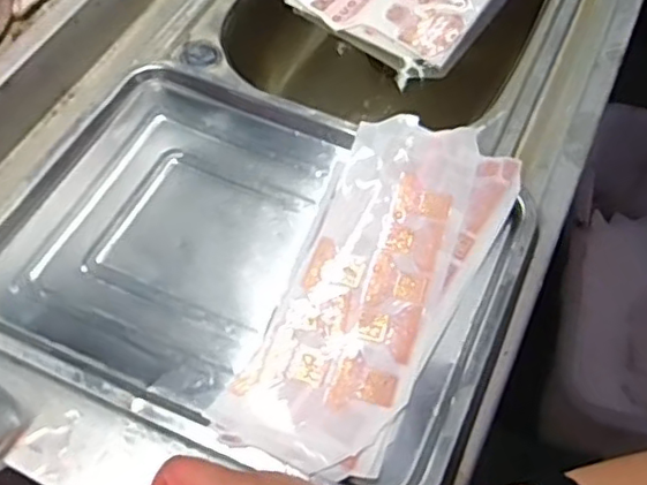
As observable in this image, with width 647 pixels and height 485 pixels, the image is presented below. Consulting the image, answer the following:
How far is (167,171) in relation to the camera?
594 millimetres

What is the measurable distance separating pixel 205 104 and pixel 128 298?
0.188 meters

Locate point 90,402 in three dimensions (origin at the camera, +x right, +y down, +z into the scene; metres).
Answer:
(-0.153, 0.107, 0.484)

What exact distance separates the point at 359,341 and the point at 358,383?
1.22 inches

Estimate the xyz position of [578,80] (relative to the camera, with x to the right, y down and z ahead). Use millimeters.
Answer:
(238, -151, 633)

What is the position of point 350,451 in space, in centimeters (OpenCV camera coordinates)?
(1.9, 13.6, 45.9)

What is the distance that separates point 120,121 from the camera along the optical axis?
2.018 ft

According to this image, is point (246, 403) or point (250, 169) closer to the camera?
point (246, 403)

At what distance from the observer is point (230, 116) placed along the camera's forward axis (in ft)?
2.015

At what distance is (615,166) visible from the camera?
1231 mm

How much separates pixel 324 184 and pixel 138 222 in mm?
150

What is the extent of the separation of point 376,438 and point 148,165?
296 mm

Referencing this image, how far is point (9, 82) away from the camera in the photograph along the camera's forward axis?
61.5 centimetres

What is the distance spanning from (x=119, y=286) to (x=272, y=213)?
0.128 m

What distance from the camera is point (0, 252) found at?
55.6cm

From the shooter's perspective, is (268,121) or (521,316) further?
(268,121)

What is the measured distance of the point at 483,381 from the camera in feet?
1.557

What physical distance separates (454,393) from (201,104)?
0.330 meters

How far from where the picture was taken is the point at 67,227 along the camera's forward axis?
57.6 centimetres

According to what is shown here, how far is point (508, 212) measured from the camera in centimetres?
54.7
